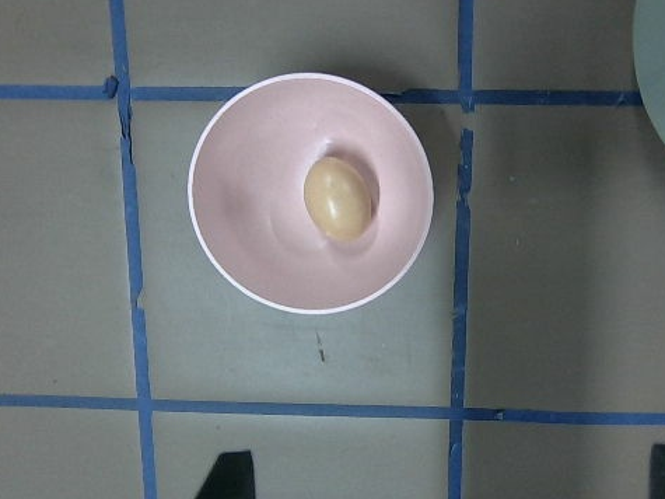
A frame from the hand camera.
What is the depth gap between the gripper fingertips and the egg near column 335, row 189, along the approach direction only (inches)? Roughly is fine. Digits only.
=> 11
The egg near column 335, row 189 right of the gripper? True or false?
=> false
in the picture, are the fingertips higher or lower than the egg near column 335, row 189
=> lower
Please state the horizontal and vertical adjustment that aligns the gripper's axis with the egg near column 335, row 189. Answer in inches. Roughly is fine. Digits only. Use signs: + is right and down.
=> [-2, -2]
